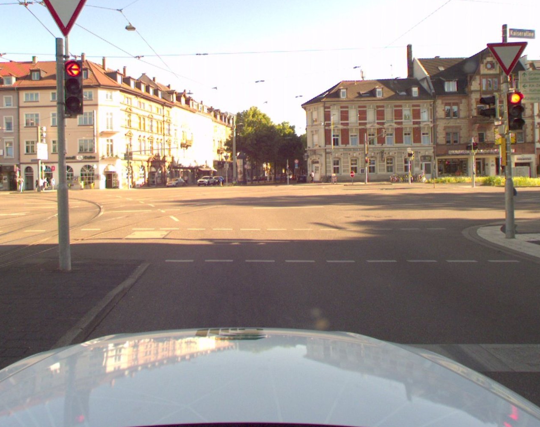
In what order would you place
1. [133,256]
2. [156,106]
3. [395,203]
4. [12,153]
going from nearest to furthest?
[133,256] → [395,203] → [12,153] → [156,106]

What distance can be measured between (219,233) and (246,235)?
0.69m

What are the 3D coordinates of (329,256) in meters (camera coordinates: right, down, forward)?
(1.00, 0.72, 7.63)

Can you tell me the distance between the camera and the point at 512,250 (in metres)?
8.50

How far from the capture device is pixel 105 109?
54.9 meters

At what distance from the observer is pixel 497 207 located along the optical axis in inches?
654

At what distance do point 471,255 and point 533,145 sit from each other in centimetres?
6278

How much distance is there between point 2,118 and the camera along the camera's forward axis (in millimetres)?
53224

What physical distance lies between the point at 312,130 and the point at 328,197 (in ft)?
124

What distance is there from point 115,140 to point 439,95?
45659 millimetres

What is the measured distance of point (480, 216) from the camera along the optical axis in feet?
46.4

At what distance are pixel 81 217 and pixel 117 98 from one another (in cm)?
4779

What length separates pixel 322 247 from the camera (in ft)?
27.8

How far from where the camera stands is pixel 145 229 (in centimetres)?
1042

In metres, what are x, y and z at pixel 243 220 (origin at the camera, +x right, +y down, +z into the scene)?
(-0.86, 0.19, 12.50)

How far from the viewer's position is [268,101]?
2321 cm

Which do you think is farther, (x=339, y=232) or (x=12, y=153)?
(x=12, y=153)

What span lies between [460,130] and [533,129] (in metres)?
9.89

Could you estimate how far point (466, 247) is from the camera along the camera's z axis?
8.74 meters

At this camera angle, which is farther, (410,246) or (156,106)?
(156,106)

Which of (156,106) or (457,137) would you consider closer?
(457,137)

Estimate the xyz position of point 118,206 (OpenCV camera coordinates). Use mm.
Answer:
(-6848, -295, 17970)

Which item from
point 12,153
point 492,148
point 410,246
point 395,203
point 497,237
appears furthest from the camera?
point 492,148
